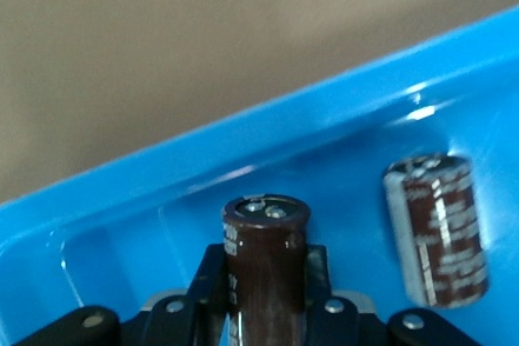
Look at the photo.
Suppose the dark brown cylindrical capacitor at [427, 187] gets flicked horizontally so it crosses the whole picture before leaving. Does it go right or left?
left
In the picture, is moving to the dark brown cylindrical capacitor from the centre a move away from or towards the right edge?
towards
